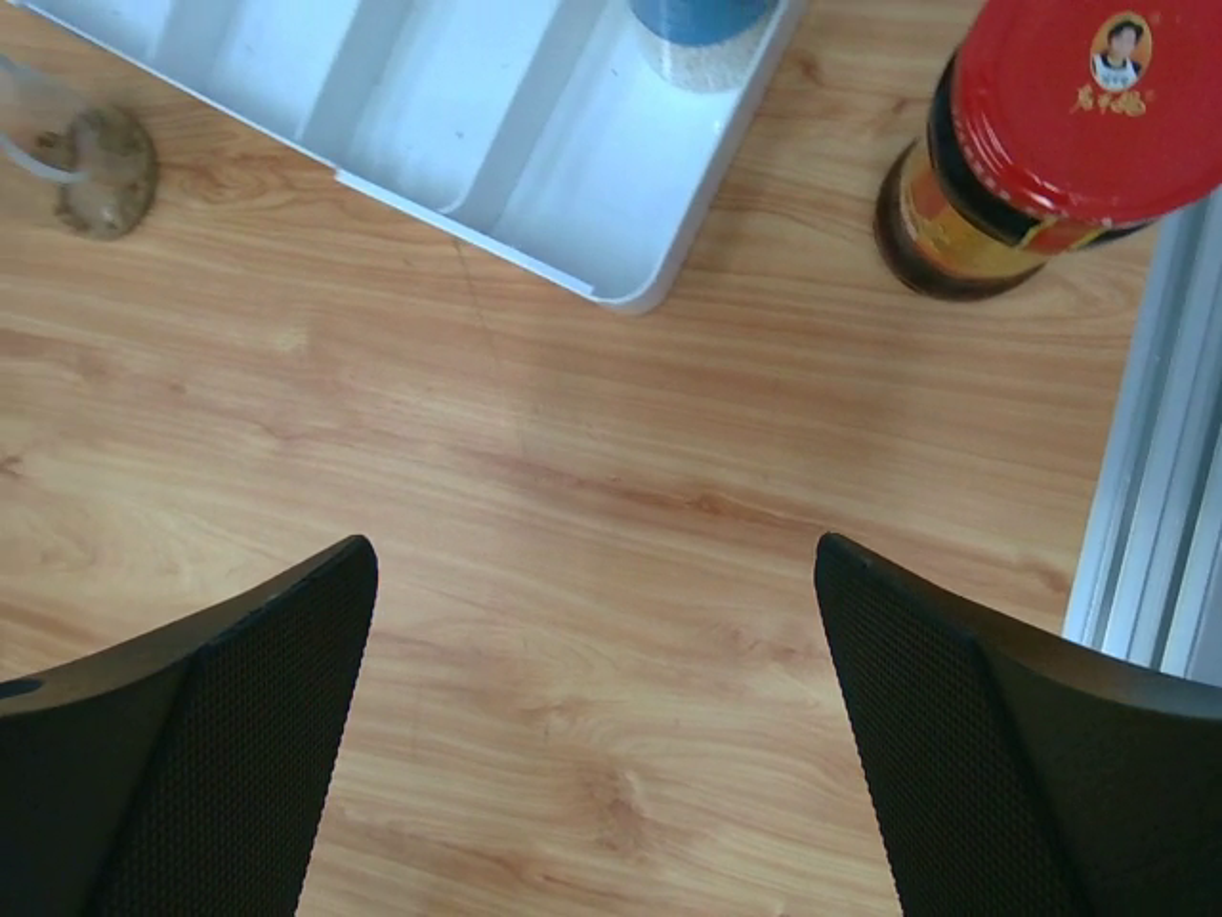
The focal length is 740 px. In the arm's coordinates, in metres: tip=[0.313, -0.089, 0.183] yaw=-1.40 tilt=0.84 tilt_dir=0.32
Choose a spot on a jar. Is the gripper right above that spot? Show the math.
Jar: pixel (1066, 138)
Where the gripper would land: (669, 489)
Error right in the picture ≈ 0.100 m
Error up in the picture ≈ 0.089 m
Picture right, in the arm's axes = (cos(yaw), sin(yaw)) = (cos(-1.40), sin(-1.40)) = (0.170, -0.985)
Picture up, in the arm's axes = (-sin(yaw), cos(yaw)) = (0.985, 0.170)
Move = error right · picture right + error up · picture up = 0.100 · (0.170, -0.985) + 0.089 · (0.985, 0.170) = (0.105, -0.083) m
Target = tip + move = (0.313, -0.089) + (0.105, -0.083) = (0.418, -0.172) m
Length of the move = √(0.105² + (-0.083)²) = 0.134 m
Lined up (within 0.02 m)? 0.134 ≥ 0.02, so no
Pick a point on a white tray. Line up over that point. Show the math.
White tray: pixel (516, 123)
Where the gripper would land: (669, 489)
Error right in the picture ≈ -0.059 m
Error up in the picture ≈ 0.149 m
Picture right, in the arm's axes = (cos(yaw), sin(yaw)) = (cos(-1.40), sin(-1.40)) = (0.170, -0.985)
Picture up, in the arm's axes = (-sin(yaw), cos(yaw)) = (0.985, 0.170)
Move = error right · picture right + error up · picture up = -0.059 · (0.170, -0.985) + 0.149 · (0.985, 0.170) = (0.137, 0.083) m
Target = tip + move = (0.313, -0.089) + (0.137, 0.083) = (0.450, -0.006) m
Length of the move = √(0.137² + 0.083²) = 0.160 m
Lined up to begin with (within 0.02 m)? 0.160 ≥ 0.02, so no
